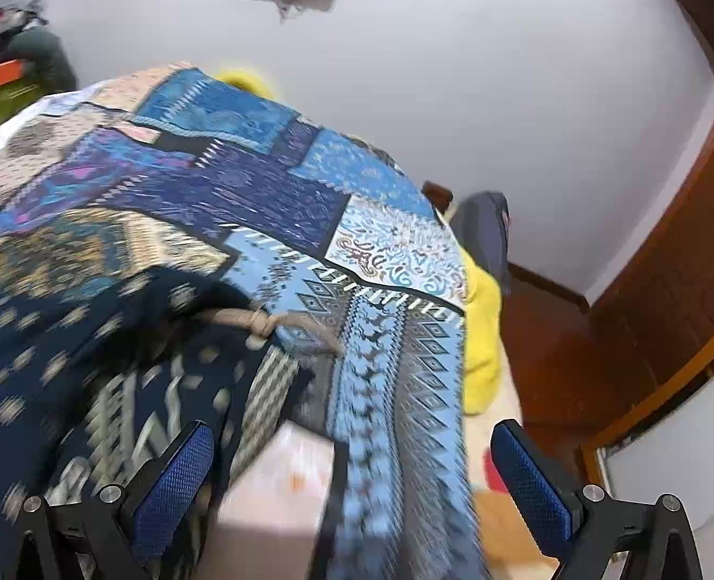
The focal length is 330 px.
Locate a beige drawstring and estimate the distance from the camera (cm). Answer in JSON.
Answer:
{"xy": [262, 321], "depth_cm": 13.6}

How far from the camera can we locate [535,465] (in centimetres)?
7.2

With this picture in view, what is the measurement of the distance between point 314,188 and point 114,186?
210 mm

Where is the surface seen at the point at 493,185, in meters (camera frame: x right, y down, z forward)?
(0.609, -0.485, 1.343)

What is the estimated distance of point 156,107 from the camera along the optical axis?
15.60 inches

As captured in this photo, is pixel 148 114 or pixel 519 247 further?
pixel 519 247

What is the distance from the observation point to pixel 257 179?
31.9 centimetres

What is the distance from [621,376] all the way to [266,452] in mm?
1851

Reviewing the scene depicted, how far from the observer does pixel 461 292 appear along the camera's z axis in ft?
0.902

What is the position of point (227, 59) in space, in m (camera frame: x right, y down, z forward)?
(-0.486, -0.910, 0.970)

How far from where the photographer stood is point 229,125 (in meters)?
0.424

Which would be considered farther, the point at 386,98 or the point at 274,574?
the point at 386,98

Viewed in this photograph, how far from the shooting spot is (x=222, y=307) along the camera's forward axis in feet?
0.444

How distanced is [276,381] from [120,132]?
485 millimetres

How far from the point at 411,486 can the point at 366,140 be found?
130.6cm

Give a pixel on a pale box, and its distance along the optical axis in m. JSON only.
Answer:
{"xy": [272, 500], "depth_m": 0.109}

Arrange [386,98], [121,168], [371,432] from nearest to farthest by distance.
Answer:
[371,432] < [121,168] < [386,98]

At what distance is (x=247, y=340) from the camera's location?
132 millimetres

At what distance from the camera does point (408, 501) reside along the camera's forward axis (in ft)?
0.411
